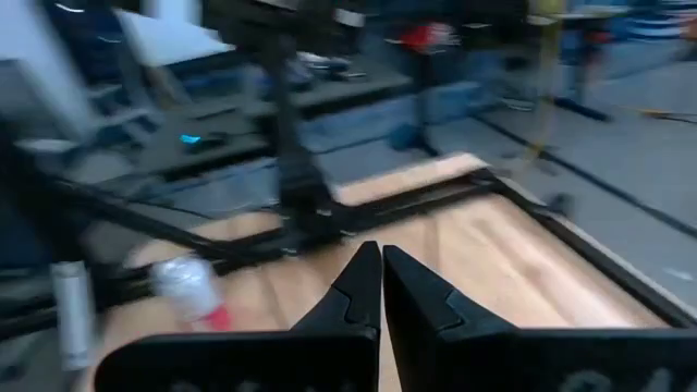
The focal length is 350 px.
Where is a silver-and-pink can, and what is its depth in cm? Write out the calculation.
Position in the image: (182, 276)
Edges: (172, 303), (218, 288)
Size in pixels = sqrt((218 - 172)^2 + (303 - 288)^2) = 48 px
Physical size: about 6.0 cm
Depth = focal length * physical size / size in pixels = 350 * 6.0 / 48 = 43.8 cm
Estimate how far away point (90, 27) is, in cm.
279.2
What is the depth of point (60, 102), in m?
2.746
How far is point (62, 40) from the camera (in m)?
2.718
